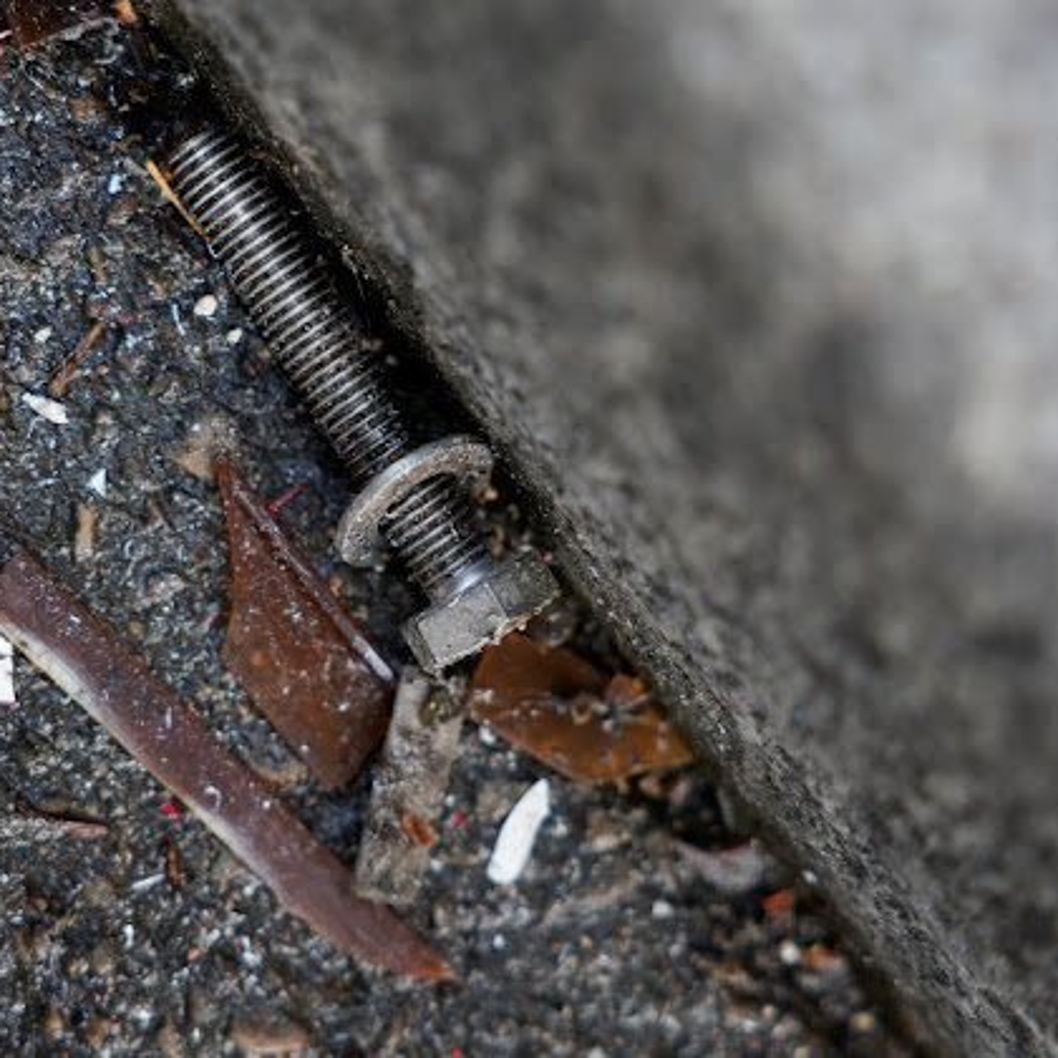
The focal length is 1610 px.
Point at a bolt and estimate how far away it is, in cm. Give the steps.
Location: (358, 409)
Opposite edges: (192, 137), (494, 641)
Apparent span = √((494 - 192)² + (641 - 137)²) = 588 px
Real span ≈ 6.9 cm
Depth = focal length · real span / apparent span = 1610 · 6.9 / 588 = 18.9 cm
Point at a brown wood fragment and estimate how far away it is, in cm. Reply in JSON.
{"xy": [195, 769], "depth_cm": 19.9}
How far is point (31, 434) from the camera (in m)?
0.197
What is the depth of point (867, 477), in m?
0.139
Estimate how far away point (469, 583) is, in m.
0.188
